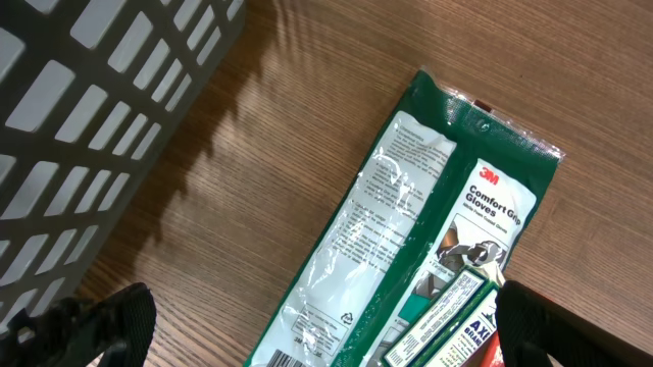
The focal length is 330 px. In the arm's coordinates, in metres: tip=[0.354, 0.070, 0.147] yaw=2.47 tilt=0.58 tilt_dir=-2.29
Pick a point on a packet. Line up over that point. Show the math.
Packet: pixel (354, 283)
Where the gripper would land: (320, 256)
Gap right in the picture ≈ 0.025 m
Gap up in the picture ≈ -0.019 m
Picture right, in the arm's axes = (cos(yaw), sin(yaw)) = (cos(2.47), sin(2.47)) = (-0.783, 0.622)
Picture up, in the arm's axes = (-sin(yaw), cos(yaw)) = (-0.622, -0.783)
Move = gap right × picture right + gap up × picture up = 0.025 × (-0.783, 0.622) + (-0.019) × (-0.622, -0.783) = (-0.008, 0.030) m
Target = tip + move = (0.354, 0.070) + (-0.008, 0.030) = (0.346, 0.100) m
Length of the move = √((-0.008)² + 0.030²) = 0.031 m
Already lined up (within 0.02 m)? 0.031 ≥ 0.02, so no
